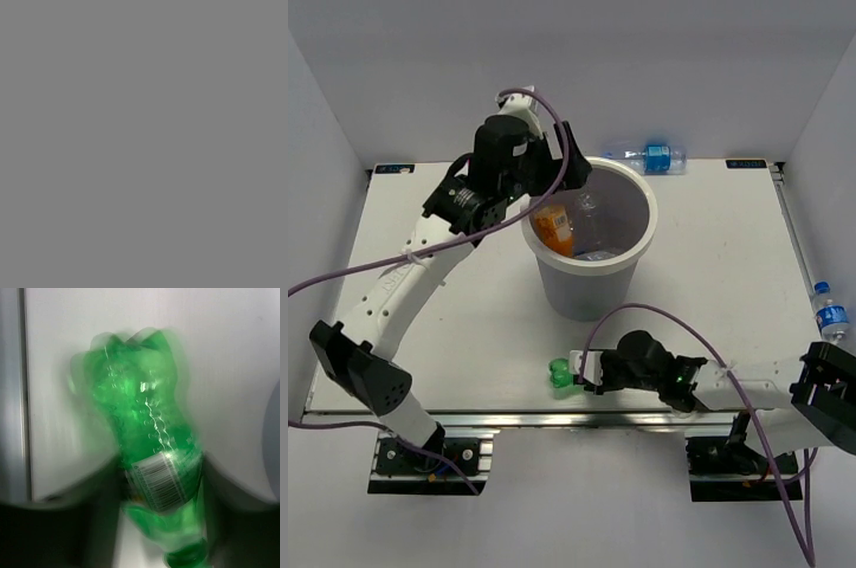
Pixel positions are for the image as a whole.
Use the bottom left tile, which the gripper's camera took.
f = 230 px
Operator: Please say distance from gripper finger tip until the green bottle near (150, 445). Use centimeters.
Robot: approximately 3.6 cm
